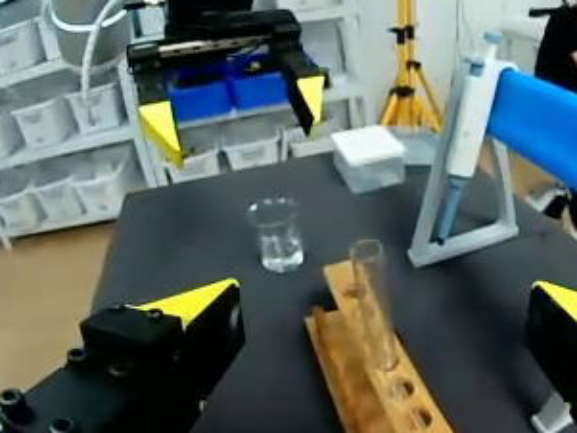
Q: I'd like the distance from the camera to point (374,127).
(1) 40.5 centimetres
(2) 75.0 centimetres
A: 2
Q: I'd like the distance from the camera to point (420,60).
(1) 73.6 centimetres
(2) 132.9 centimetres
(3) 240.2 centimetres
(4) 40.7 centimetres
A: 3
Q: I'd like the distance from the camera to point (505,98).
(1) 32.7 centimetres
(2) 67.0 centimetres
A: 1
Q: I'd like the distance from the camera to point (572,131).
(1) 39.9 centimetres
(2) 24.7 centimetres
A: 2
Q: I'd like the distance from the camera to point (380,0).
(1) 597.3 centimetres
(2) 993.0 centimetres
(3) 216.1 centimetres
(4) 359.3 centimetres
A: 3
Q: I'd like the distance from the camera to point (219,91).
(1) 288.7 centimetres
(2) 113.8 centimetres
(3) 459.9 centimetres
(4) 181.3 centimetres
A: 4
